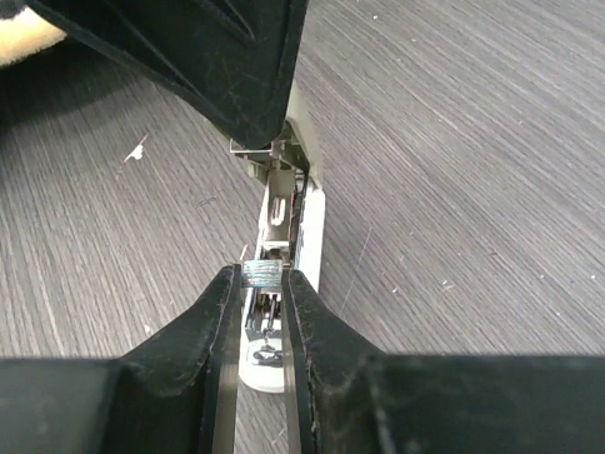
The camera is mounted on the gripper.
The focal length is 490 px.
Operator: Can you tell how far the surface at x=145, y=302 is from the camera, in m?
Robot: 0.226
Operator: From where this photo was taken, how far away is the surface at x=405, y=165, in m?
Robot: 0.265
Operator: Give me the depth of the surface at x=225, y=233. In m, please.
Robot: 0.246
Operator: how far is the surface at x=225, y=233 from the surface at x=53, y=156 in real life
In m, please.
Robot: 0.126
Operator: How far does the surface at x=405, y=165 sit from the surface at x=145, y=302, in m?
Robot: 0.150
